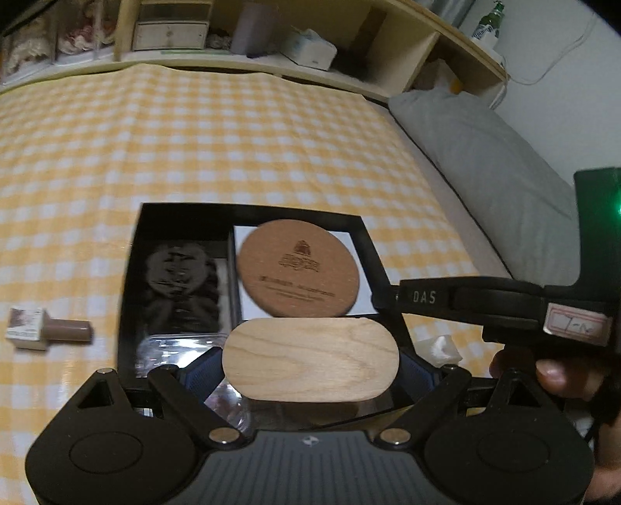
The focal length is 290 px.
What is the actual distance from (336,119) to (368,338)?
0.49 metres

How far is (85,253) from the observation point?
0.697 ft

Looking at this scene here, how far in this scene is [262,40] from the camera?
0.50 metres

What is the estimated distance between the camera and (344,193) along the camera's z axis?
1.231ft

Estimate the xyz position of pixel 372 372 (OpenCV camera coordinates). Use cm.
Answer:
(2.7, 3.8, 11.8)

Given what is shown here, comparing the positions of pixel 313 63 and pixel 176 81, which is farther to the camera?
pixel 313 63

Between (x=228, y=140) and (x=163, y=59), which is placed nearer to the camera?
(x=228, y=140)

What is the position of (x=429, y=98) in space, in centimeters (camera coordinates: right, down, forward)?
(29.0, -44.7, 55.4)

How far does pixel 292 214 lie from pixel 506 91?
0.93 meters

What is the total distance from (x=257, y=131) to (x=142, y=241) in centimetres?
27.9

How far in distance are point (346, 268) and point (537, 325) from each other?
0.522ft

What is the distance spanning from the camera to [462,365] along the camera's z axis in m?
0.29

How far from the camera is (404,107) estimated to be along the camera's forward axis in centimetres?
57.2

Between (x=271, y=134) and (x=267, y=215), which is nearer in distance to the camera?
(x=267, y=215)

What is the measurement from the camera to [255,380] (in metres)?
0.12

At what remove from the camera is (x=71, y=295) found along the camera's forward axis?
0.19 metres

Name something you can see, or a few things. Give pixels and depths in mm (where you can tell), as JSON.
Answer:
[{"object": "round cork coaster", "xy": [297, 277], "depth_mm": 210}, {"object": "small nail-polish bottle", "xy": [47, 330]}, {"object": "white crumpled wrapper", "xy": [441, 345], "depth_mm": 276}, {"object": "oval wooden block", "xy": [310, 360], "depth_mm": 121}, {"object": "black box", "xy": [249, 209], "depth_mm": 230}]

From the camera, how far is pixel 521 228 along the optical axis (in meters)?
0.42
